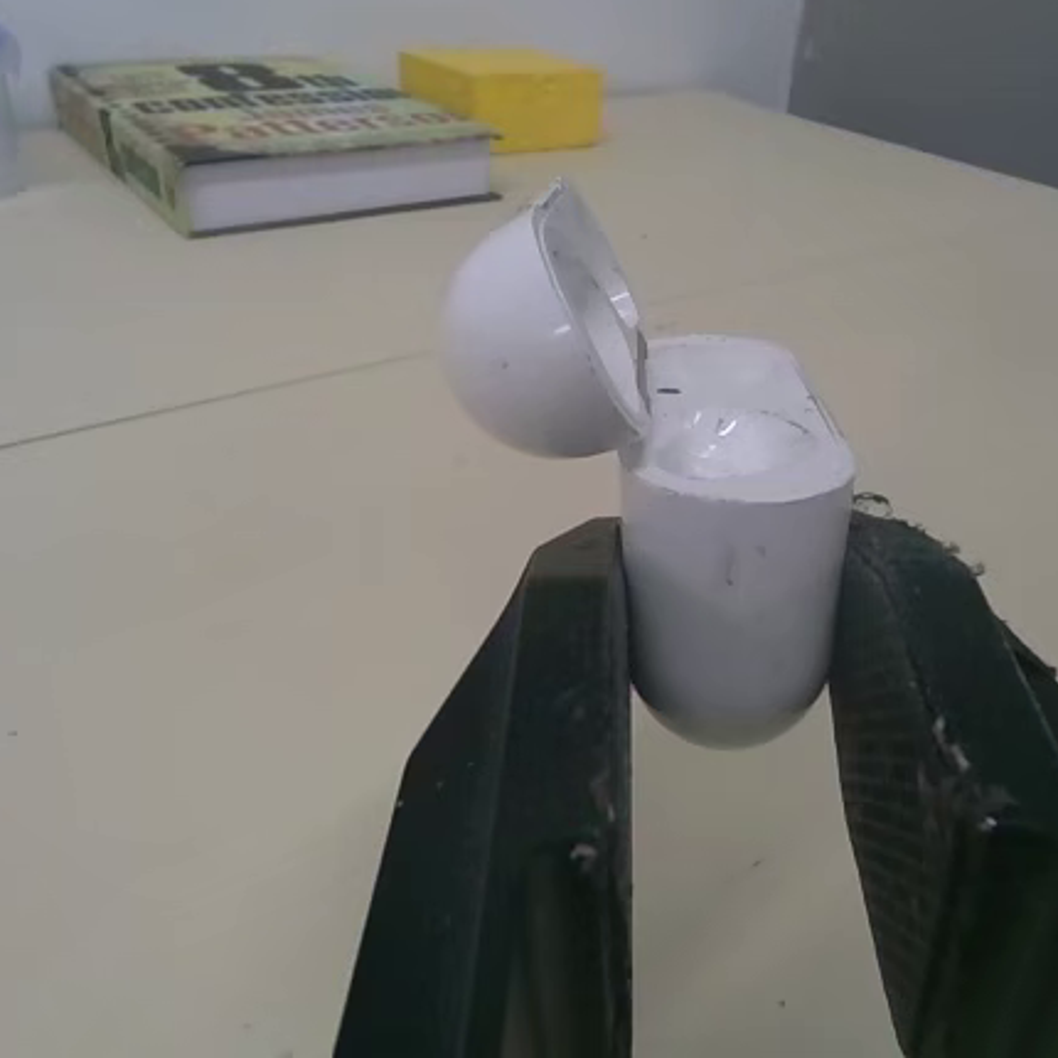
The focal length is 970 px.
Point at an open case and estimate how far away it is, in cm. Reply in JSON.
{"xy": [709, 495], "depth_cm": 7.6}
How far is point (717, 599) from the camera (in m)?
0.079
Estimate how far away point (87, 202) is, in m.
0.440
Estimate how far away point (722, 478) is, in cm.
7.8
